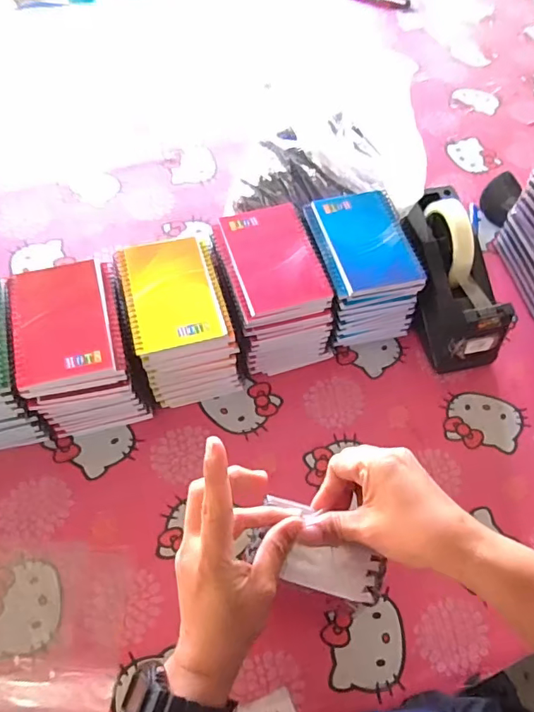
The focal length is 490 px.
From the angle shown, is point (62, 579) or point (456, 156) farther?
point (456, 156)

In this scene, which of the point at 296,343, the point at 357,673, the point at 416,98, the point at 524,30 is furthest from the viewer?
the point at 524,30

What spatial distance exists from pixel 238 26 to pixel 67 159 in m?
0.56

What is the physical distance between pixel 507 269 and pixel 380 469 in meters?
0.46

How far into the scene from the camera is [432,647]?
40.4 cm

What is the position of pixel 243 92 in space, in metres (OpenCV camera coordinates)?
(-0.032, -0.404, 0.834)

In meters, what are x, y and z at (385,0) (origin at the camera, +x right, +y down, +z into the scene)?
(0.240, -0.690, 1.052)

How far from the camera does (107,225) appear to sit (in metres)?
0.69

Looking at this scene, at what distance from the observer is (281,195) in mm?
660

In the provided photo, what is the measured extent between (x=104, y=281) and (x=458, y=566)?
1.351ft

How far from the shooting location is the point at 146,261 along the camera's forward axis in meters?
0.52

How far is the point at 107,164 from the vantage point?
2.475 feet

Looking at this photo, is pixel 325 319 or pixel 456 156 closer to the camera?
pixel 325 319

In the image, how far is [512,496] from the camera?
0.48m

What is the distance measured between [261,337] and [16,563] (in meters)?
0.31

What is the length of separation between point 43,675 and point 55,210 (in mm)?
556

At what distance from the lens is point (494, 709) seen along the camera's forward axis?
1.195 ft

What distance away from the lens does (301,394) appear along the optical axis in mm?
548

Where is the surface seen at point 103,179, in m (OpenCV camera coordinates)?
(-0.221, -0.237, 0.736)

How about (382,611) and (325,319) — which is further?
(325,319)

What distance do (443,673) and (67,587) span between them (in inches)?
13.58

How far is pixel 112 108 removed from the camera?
84.4 centimetres

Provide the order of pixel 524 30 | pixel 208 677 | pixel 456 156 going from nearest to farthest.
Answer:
1. pixel 208 677
2. pixel 456 156
3. pixel 524 30
